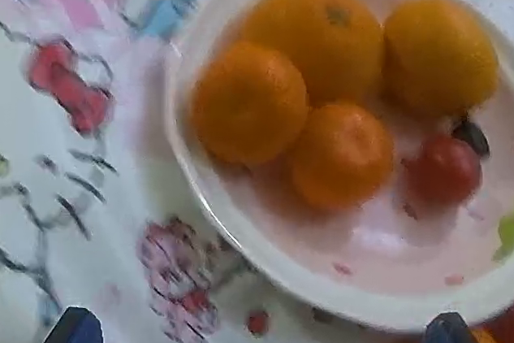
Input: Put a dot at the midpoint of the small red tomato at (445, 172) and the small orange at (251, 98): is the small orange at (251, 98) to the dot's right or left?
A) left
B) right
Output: A)
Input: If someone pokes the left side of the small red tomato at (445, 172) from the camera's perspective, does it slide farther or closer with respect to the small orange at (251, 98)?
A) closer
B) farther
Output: B)
